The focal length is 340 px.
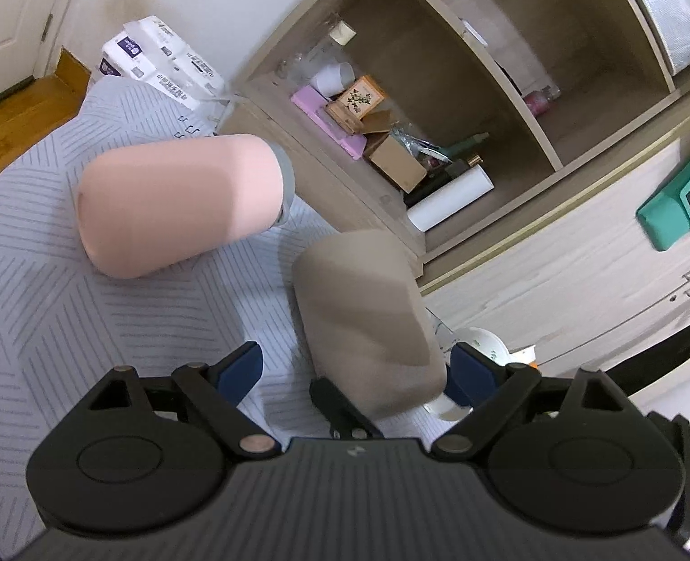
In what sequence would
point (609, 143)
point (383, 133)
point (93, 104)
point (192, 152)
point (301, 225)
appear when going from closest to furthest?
1. point (192, 152)
2. point (93, 104)
3. point (301, 225)
4. point (609, 143)
5. point (383, 133)

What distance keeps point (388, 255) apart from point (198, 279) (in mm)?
110

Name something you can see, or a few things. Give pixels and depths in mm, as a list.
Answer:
- pink cup (178,200): 132 mm
- grey striped mat (102,314): 127 mm

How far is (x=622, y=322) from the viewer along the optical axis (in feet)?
1.917

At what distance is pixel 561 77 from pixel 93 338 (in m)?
0.899

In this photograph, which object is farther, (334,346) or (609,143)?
(609,143)

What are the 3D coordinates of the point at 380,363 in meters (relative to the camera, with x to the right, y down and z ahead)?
(0.018, 0.043, 0.170)

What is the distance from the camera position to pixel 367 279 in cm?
18.3

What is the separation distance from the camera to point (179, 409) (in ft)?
0.286

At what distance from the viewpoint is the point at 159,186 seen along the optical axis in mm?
122

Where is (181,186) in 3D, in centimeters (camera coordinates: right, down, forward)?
(-7.2, -4.0, 13.1)

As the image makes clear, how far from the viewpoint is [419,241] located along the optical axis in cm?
65.5

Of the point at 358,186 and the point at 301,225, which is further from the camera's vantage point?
the point at 358,186

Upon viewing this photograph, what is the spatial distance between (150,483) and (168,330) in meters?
0.119

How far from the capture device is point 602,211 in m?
0.432

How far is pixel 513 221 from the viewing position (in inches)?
21.02

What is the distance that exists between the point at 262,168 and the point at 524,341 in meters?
0.705

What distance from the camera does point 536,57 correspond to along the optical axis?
0.541m
